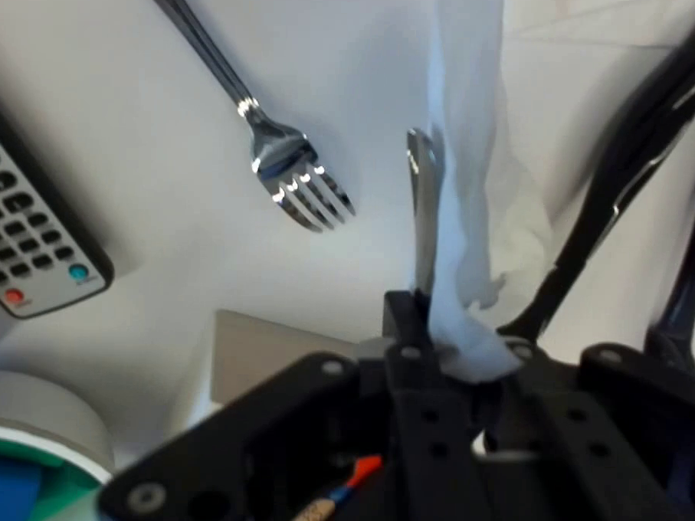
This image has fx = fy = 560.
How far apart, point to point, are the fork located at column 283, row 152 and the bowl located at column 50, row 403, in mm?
From the fork located at column 283, row 152 to the bowl located at column 50, row 403 it is 165 millimetres.

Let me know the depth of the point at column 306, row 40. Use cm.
The point at column 306, row 40 is at a depth of 21 centimetres.

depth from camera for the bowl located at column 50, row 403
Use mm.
Looking through the camera, the bowl located at column 50, row 403 is about 262 millimetres away.

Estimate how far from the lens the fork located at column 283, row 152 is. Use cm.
The camera is separated from the fork located at column 283, row 152 by 23 centimetres.

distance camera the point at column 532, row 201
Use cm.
The depth of the point at column 532, row 201 is 16 centimetres.

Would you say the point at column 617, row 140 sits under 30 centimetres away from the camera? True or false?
True.

